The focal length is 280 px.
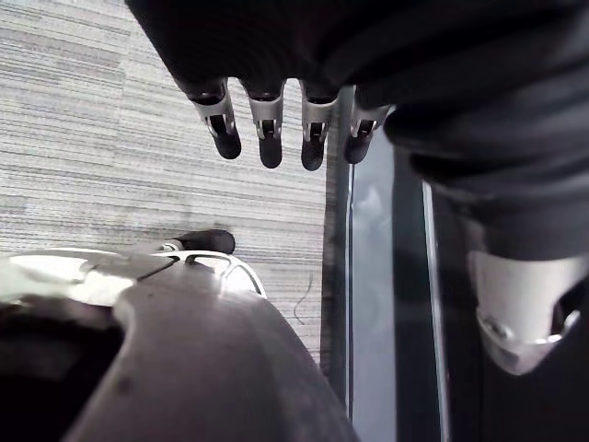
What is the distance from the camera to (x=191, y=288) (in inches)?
6.65

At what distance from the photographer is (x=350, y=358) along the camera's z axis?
49.1cm

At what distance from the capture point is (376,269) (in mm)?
545

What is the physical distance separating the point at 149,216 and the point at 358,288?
0.420m

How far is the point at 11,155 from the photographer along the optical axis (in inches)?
18.60

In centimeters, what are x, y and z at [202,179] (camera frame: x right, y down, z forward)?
(-20.6, -10.3, 57.6)

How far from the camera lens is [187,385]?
0.271 ft

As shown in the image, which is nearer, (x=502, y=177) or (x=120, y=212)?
(x=502, y=177)

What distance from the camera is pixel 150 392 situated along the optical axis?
7.8cm

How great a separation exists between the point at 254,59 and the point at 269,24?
0.012 metres

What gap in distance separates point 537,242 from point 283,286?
55.8cm

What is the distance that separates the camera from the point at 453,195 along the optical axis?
7.1cm

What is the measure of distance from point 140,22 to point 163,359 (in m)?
0.096

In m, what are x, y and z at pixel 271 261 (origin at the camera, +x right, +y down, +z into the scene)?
(-0.066, 0.069, 0.603)

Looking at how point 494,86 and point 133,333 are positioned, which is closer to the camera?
point 494,86

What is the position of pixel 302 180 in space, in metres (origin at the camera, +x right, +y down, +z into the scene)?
(-0.001, -0.114, 0.651)

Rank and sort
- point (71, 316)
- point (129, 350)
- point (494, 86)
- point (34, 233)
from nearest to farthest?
point (494, 86), point (129, 350), point (71, 316), point (34, 233)

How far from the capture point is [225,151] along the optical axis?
160 mm

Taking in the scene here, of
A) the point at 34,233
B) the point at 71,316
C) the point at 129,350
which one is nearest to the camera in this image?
the point at 129,350

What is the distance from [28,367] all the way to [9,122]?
0.561 metres

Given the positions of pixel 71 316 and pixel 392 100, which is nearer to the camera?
pixel 392 100

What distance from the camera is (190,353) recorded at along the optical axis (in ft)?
0.320

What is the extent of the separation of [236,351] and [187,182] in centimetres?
52.5
